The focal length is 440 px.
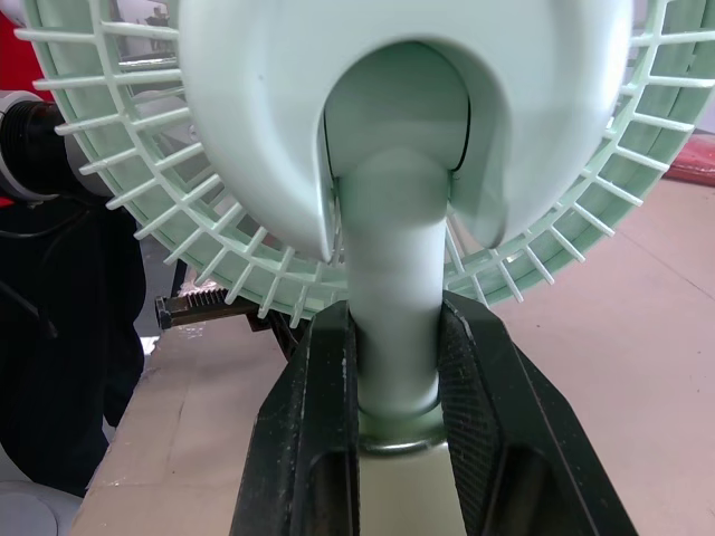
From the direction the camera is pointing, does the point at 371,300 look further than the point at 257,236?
No

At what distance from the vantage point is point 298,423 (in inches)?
2.40

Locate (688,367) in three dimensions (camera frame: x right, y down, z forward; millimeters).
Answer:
(192, 58, 251)

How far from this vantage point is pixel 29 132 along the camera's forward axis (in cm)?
27.2

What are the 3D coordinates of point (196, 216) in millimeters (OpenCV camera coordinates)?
(-37, -12, 98)

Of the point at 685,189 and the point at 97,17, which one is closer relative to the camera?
the point at 97,17

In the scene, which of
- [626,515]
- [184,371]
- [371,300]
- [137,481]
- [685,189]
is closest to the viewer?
[626,515]

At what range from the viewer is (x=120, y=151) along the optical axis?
0.305 feet

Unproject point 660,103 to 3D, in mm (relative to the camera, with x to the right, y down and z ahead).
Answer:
(65, -36, 93)

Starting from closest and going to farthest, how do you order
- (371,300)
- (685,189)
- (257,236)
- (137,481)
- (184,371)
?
(371,300) < (257,236) < (137,481) < (184,371) < (685,189)

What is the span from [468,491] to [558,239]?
6.2 cm

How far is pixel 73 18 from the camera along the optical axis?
81 millimetres

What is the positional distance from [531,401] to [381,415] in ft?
0.121

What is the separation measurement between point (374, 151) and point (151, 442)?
204mm

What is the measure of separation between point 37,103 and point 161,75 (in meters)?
0.273

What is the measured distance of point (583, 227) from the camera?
103 millimetres

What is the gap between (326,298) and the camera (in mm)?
109

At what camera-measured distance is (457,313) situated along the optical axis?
0.078 metres

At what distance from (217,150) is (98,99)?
0.050 m

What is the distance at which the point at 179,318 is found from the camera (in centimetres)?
18.7

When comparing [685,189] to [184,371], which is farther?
[685,189]

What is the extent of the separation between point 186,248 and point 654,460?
224 millimetres

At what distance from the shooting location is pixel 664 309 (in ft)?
0.981
